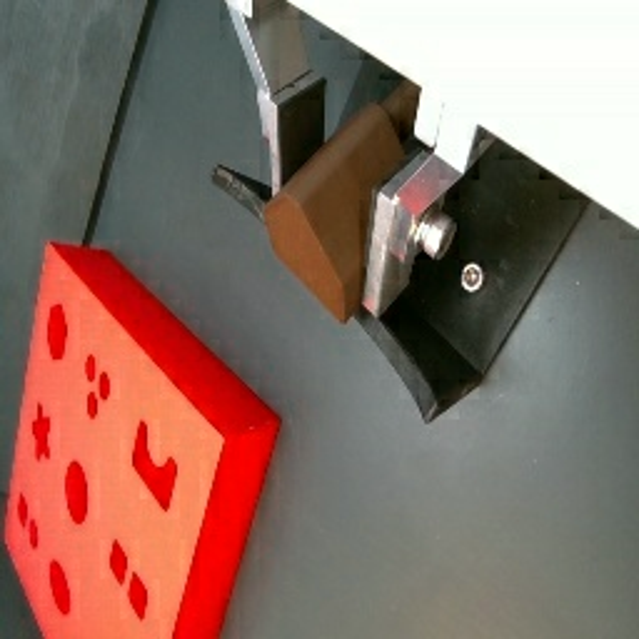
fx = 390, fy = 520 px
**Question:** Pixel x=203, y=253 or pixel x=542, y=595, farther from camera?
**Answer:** pixel x=203, y=253

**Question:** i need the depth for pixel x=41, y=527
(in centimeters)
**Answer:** 32.5 cm

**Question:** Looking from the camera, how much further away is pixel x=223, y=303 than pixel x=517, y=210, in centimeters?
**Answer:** 10.9 cm

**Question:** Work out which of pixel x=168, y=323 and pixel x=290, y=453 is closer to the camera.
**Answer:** pixel x=290, y=453

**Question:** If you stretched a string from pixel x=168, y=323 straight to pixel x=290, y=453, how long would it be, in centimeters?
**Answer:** 12.1 cm

